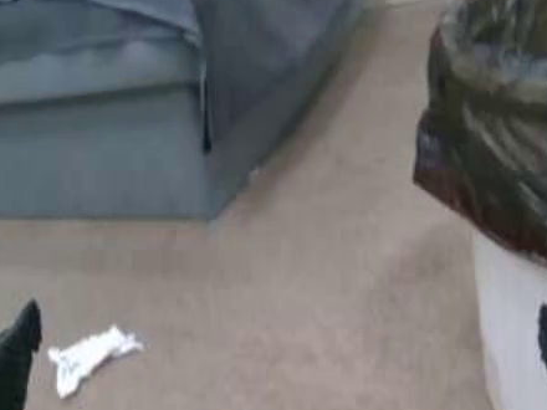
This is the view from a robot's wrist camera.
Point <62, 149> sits 41.6 inches from the camera.
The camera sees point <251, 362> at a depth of 27.2 inches.
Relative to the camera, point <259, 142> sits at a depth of 42.5 inches.
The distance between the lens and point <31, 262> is 39.6 inches.
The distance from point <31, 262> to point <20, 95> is 8.2 inches.
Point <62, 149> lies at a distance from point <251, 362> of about 21.3 inches.
